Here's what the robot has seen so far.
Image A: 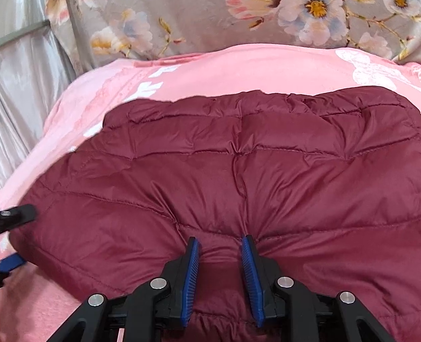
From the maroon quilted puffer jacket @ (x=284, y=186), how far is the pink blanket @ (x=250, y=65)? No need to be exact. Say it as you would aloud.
Seventeen inches.

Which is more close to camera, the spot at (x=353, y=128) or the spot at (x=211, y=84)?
The spot at (x=353, y=128).

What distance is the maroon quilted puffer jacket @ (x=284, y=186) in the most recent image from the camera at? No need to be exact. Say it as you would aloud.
Five inches.

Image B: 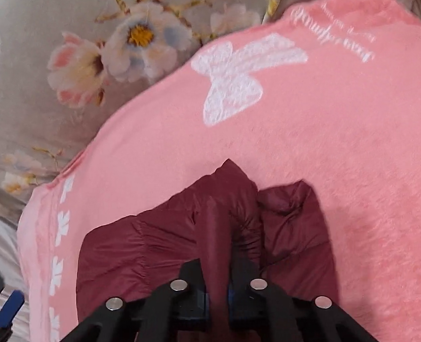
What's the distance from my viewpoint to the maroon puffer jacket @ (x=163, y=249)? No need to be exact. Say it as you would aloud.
Seven inches.

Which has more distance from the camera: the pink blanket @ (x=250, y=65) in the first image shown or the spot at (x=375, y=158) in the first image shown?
The pink blanket @ (x=250, y=65) in the first image shown.

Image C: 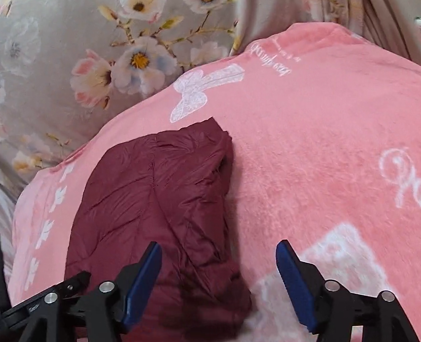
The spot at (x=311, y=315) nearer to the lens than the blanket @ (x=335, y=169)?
Yes.

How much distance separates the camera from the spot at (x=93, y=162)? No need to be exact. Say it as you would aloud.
Twenty-four inches.

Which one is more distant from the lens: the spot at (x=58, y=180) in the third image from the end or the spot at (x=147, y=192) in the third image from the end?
The spot at (x=58, y=180) in the third image from the end.

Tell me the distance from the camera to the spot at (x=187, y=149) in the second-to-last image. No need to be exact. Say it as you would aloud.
Thirteen inches.

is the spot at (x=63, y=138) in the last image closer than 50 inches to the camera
Yes.

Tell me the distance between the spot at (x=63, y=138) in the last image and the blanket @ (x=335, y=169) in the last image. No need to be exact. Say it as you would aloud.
Thirty-six inches.

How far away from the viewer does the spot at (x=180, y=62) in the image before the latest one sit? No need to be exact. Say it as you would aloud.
Twenty inches.

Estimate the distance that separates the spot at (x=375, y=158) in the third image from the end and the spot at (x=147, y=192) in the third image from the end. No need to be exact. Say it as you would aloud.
Seven inches.

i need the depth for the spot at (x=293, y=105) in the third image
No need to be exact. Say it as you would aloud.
Twelve inches.

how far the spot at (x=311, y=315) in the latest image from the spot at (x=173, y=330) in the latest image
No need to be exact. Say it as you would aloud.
Five inches.

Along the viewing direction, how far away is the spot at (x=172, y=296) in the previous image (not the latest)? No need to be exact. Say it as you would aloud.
Three inches.

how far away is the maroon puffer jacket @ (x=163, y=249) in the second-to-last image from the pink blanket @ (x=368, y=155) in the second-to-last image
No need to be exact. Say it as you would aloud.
Eight inches.

